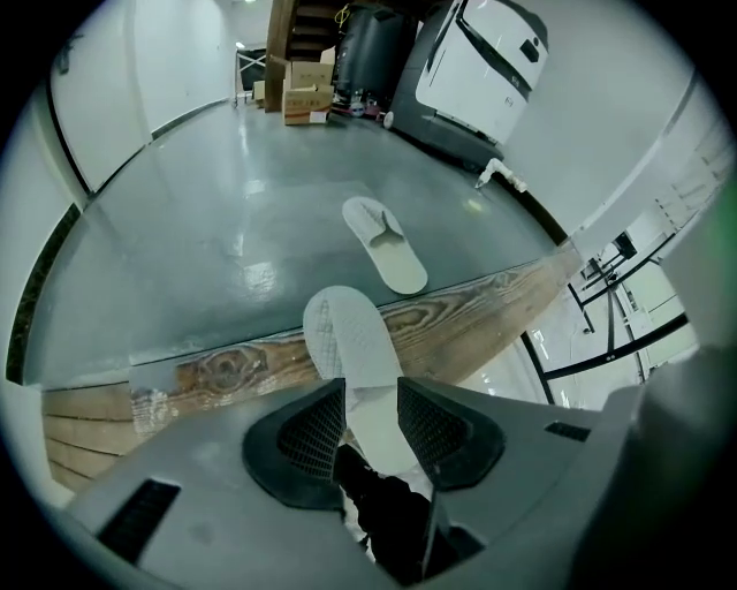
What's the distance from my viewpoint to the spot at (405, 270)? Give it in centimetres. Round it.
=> It's roughly 33 centimetres from the lens.
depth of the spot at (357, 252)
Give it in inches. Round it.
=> I'd estimate 13 inches.
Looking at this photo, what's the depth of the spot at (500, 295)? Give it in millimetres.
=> It's 375 millimetres away.
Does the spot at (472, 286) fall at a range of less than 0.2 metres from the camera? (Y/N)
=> N
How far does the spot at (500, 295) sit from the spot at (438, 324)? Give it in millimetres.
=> I get 222 millimetres.
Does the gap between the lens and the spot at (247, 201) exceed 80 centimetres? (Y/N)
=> N
